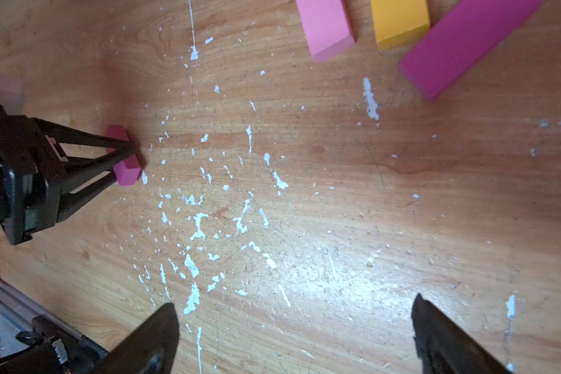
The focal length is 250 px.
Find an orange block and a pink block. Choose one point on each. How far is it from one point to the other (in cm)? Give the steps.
Orange block: pixel (396, 2), depth ~ 14.5 cm
Pink block: pixel (322, 10), depth ~ 16.5 cm
Offset across the image ~ 4.3 cm
Depth offset = 16.5 - 14.5 = 2.0 cm
Distance = sqrt(offset across the image**2 + depth offset**2) = sqrt(4.3**2 + 2.0**2) = 4.7 cm
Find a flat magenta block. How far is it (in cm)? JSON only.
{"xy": [468, 34], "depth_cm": 13.1}
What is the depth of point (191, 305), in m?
0.257
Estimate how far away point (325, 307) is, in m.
0.191
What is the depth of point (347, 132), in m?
0.178
